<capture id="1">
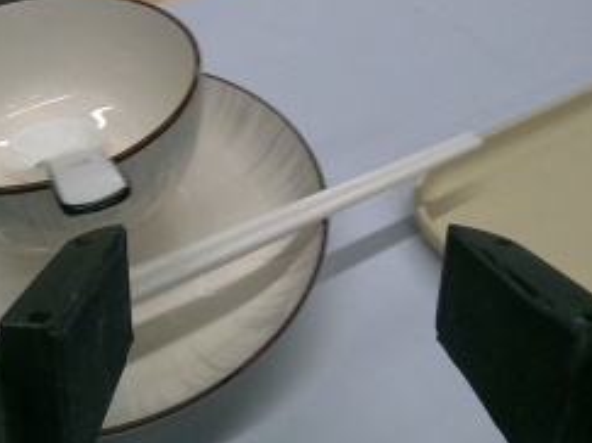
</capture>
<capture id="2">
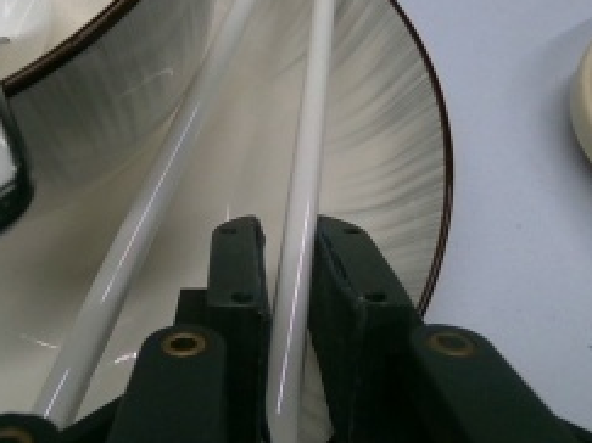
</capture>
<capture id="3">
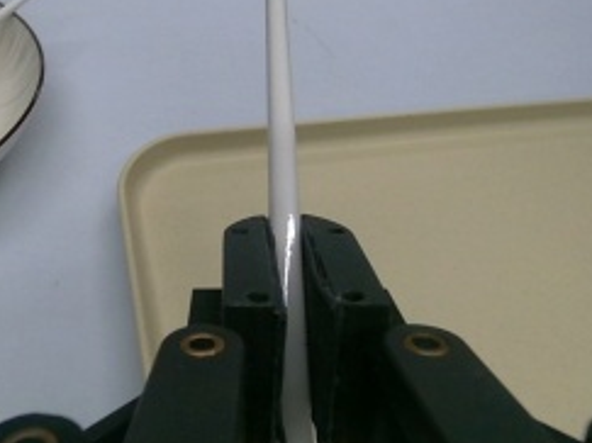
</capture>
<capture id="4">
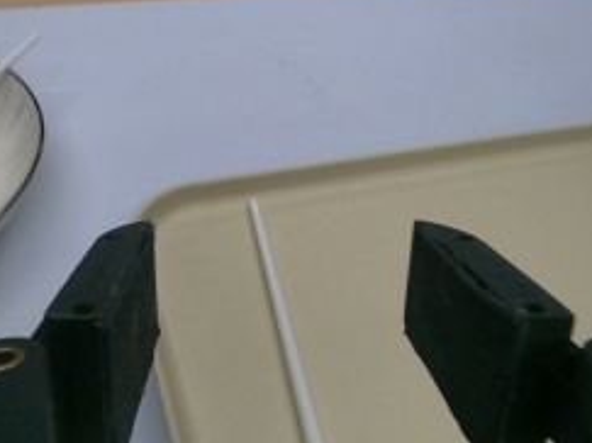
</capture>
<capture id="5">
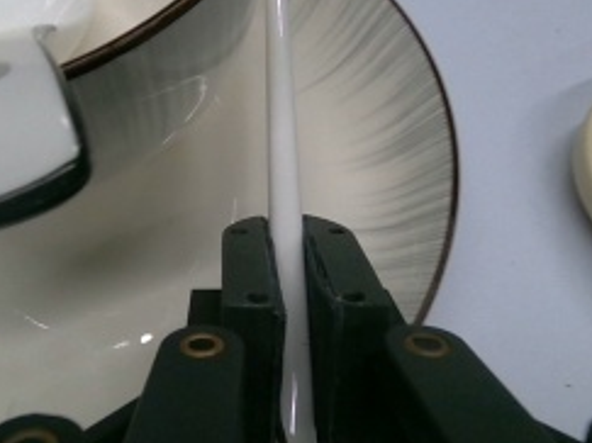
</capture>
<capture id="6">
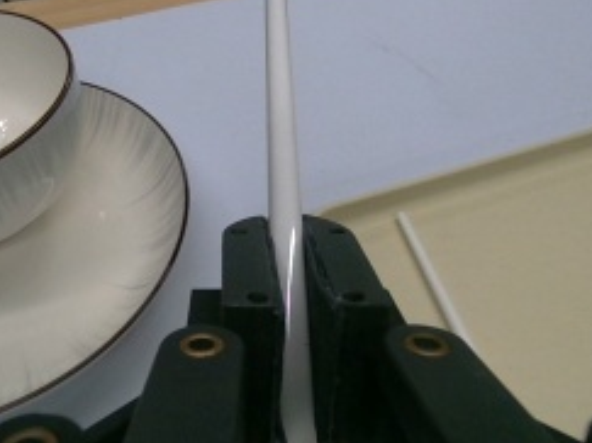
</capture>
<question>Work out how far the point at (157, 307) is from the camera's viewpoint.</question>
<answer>Approx. 21.3 cm.</answer>
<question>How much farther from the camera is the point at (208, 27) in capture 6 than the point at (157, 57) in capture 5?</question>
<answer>26.6 cm.</answer>
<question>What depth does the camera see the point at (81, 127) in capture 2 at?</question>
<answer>Approx. 8.1 cm.</answer>
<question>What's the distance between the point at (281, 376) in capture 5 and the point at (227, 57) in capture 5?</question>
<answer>Approx. 6.4 cm.</answer>
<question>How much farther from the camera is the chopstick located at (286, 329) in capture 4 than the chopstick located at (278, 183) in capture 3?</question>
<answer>9.3 cm.</answer>
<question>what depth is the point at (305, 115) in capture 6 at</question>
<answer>Approx. 29.6 cm.</answer>
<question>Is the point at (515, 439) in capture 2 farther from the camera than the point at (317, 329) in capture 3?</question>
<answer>No.</answer>
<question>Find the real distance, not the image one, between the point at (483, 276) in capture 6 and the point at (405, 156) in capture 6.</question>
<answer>Approx. 7.7 cm.</answer>
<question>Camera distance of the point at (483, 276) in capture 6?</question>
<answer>Approx. 23.3 cm.</answer>
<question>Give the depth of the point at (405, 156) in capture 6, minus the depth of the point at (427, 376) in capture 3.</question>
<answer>21.3 cm.</answer>
